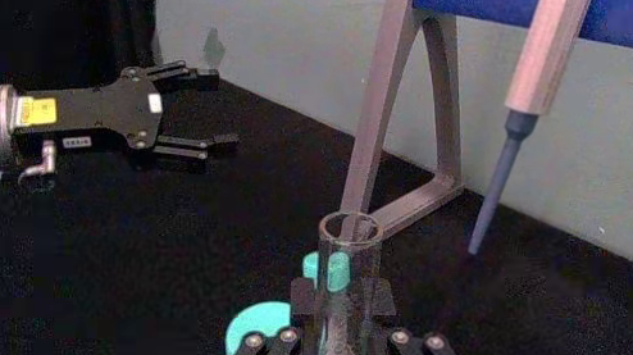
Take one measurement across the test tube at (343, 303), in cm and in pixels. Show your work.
Actual size ≈ 1.5 cm
Edges: (316, 302), (372, 305)
Size in the image = √((372 − 316)² + (305 − 302)²) = 56 px
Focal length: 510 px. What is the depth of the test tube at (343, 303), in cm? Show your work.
Depth = focal length × actual size ÷ size in the image = 510 × 1.5 ÷ 56 = 13.7 cm
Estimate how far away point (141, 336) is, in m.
0.343
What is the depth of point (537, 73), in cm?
27.6
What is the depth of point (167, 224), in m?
0.464
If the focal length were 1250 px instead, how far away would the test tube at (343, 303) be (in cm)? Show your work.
Depth = focal length × actual size ÷ size in the image = 1250 × 1.5 ÷ 56 = 33.5 cm
